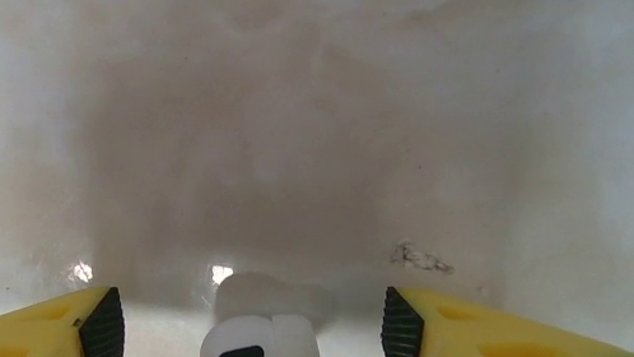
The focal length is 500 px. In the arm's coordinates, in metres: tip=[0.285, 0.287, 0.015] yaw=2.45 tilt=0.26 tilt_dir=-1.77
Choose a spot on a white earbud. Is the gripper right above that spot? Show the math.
White earbud: at (252, 356)
Spot straight below the gripper: (258, 293)
Error right in the picture ≈ 0.000 m
Error up in the picture ≈ -0.011 m
Picture right, in the arm's axes = (cos(yaw), sin(yaw)) = (cos(2.45), sin(2.45)) = (-0.770, 0.638)
Picture up, in the arm's axes = (-sin(yaw), cos(yaw)) = (-0.638, -0.770)
Move = error right × picture right + error up × picture up = 0.000 × (-0.770, 0.638) + (-0.011) × (-0.638, -0.770) = (0.007, 0.008) m
New position = tip + move = (0.285, 0.287) + (0.007, 0.008) = (0.292, 0.295) m
Length of the move = √(0.007² + 0.008²) = 0.011 m
Lined up (within 0.02 m)? 0.011 < 0.02, so yes
